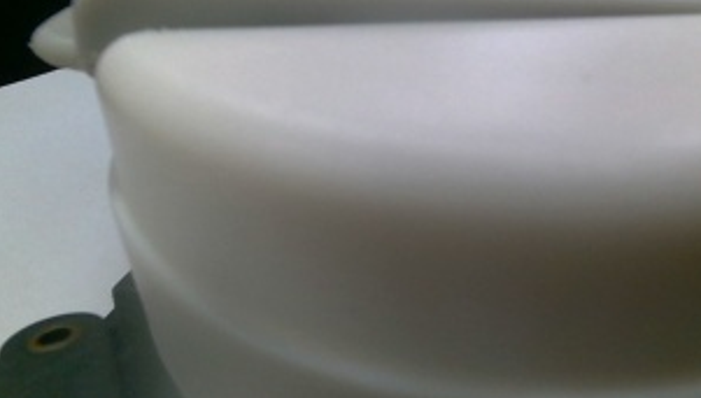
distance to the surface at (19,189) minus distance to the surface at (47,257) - 2in
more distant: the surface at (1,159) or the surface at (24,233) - The surface at (1,159)
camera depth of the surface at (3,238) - 10in
